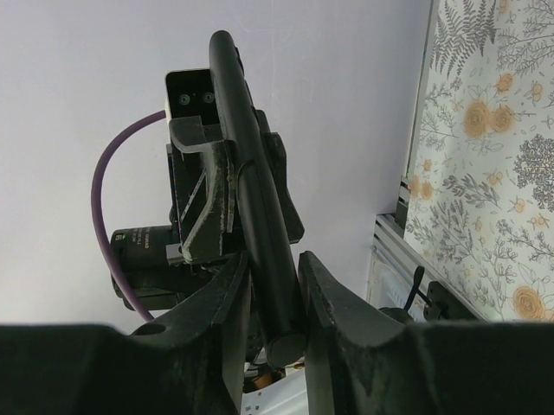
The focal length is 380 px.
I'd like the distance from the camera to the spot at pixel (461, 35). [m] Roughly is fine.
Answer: 0.47
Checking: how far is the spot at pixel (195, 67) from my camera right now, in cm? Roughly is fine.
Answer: 58
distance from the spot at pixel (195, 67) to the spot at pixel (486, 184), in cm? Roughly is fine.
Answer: 44
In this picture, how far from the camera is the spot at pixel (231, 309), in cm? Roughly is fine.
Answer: 9
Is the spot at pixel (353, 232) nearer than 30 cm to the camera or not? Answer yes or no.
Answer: no
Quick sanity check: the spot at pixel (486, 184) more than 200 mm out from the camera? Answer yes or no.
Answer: yes
